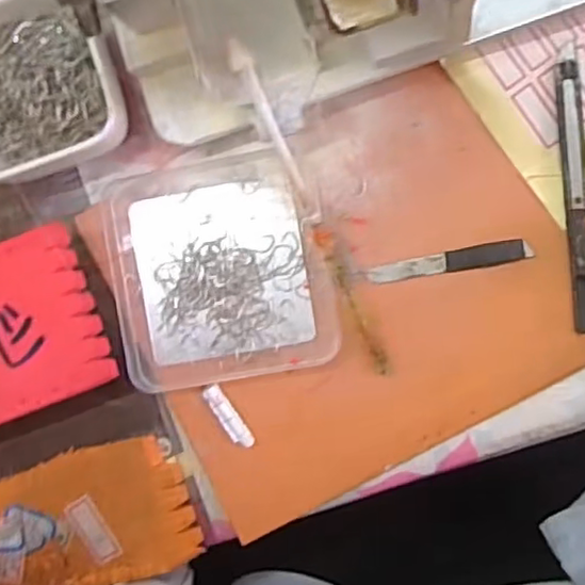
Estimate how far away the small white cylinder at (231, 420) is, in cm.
33.8
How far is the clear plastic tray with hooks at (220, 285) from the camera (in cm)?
33.4
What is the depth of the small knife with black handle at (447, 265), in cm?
33.0
